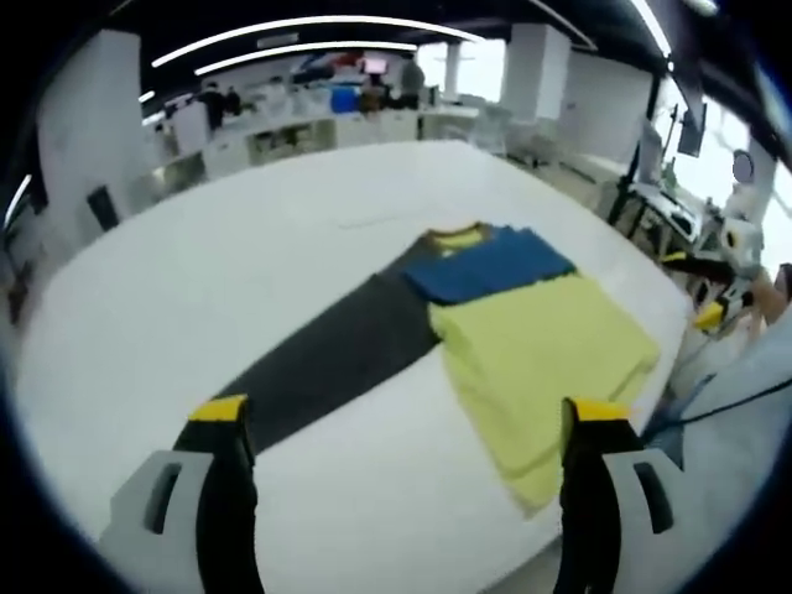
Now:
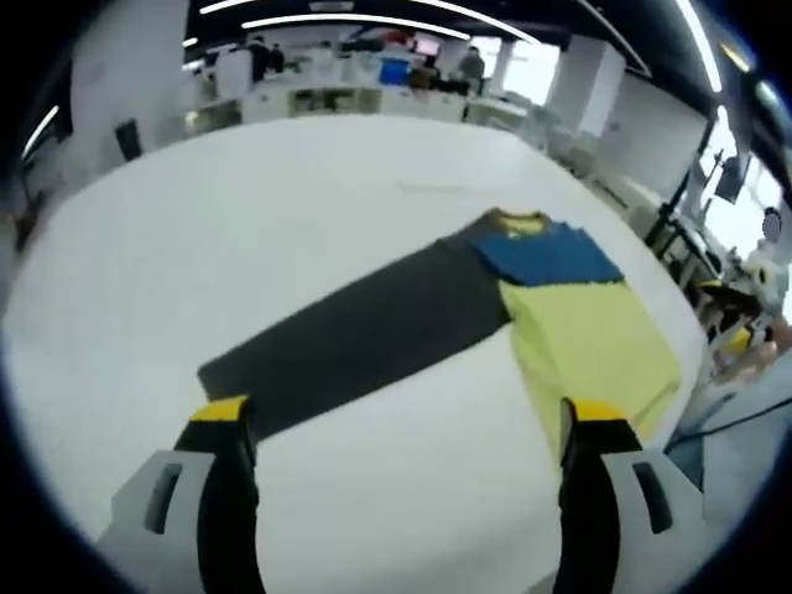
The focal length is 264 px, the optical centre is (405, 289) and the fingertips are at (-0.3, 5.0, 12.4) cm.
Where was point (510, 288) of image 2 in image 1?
[439, 310]
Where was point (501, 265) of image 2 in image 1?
[431, 288]
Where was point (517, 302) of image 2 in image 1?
[446, 322]
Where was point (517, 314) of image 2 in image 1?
[446, 334]
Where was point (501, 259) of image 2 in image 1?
[432, 282]
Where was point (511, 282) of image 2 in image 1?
[440, 304]
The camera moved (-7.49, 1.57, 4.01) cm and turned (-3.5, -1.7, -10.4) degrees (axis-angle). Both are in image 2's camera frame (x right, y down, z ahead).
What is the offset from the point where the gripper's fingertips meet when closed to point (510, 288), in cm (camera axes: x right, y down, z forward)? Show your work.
Match in image 1: (439, 310)
Lens distortion: too large to triangulate
Depth by eye ≈ 30.3 cm
Right of the camera ≈ 12.7 cm
Down from the camera ≈ -0.1 cm
Offset = (right, down, depth) − fingertips = (12.7, -0.1, 30.3) − (-0.3, 5.0, 12.4) = (13.0, -5.1, 17.9) cm
Is that point where the fingertips would close? no
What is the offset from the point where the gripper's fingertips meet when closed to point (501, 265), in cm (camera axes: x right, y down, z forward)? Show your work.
Match in image 1: (431, 288)
Lens distortion: too large to triangulate
Depth by eye ≈ 33.0 cm
Right of the camera ≈ 12.6 cm
Down from the camera ≈ -3.2 cm
Offset = (right, down, depth) − fingertips = (12.6, -3.2, 33.0) − (-0.3, 5.0, 12.4) = (12.9, -8.2, 20.6) cm
Is that point where the fingertips would close? no
